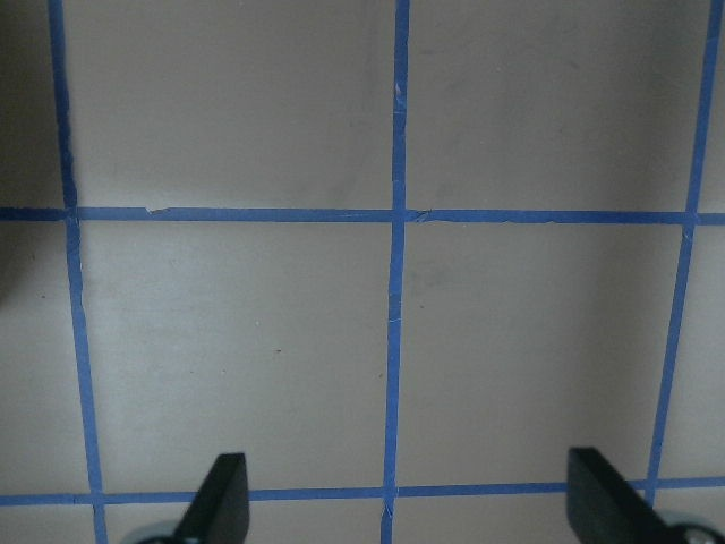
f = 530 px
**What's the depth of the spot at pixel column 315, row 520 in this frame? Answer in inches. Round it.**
19 inches

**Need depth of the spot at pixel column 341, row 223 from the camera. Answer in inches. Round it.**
17 inches

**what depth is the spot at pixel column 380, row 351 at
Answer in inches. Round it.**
18 inches

